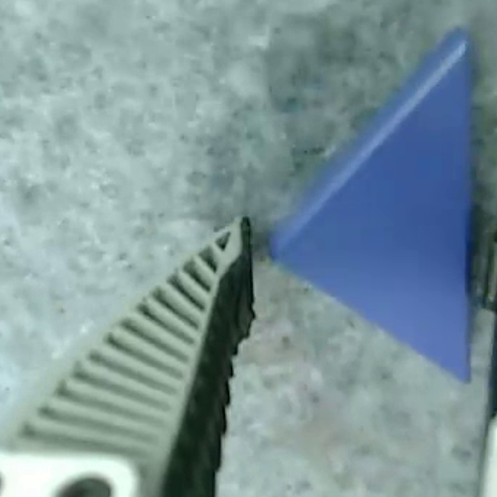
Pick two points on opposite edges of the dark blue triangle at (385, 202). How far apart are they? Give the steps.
Actual size ≈ 3.0 cm
Edge pixels: (299, 201), (475, 204)
Size in pixels = √((475 - 299)² + (204 - 201)²) = 176 px
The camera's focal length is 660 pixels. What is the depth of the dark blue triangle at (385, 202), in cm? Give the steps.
Distance = focal length × actual size / size in pixels = 660 × 3.0 / 176 = 11.2 cm
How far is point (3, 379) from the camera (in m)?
0.142
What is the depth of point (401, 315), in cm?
12.0
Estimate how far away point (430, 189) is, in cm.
11.0
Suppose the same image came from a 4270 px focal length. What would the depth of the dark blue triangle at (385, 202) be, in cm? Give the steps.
Distance = focal length × actual size / size in pixels = 4270 × 3.0 / 176 = 72.8 cm
